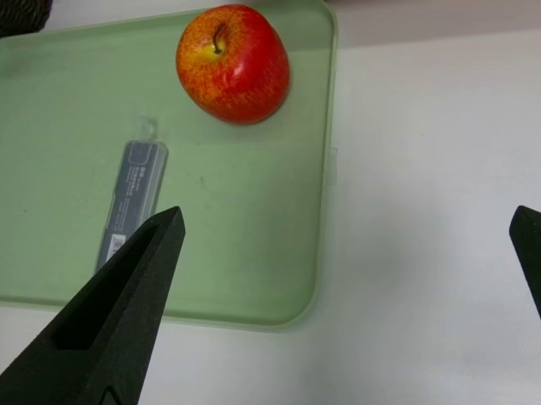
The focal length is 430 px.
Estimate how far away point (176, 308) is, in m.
0.334
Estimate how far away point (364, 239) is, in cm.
30.7
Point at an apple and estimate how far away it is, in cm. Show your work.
Pixel: (234, 71)
Endpoints: (189, 96), (277, 35)
Apparent size = √((277 − 189)² + (96 − 35)²) = 107 px
Actual size ≈ 7.5 cm
Depth = focal length × actual size ÷ apparent size = 430 × 7.5 ÷ 107 = 30.1 cm
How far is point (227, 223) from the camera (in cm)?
33.7
